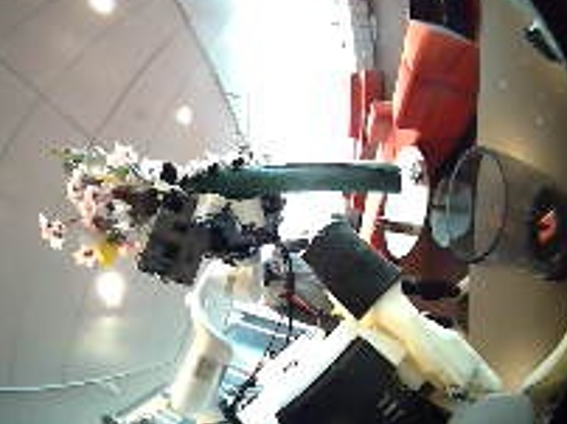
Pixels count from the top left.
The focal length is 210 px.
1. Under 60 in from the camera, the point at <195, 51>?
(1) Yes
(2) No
2
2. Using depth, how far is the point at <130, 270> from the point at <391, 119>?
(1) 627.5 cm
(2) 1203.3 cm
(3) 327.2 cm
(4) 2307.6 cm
3
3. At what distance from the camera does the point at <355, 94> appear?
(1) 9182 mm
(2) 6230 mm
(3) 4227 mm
3
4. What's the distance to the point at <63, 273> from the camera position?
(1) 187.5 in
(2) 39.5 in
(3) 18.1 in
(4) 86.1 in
2
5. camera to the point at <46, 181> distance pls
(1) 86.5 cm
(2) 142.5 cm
1
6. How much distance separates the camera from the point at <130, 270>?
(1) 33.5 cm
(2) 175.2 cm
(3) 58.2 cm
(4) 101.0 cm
2
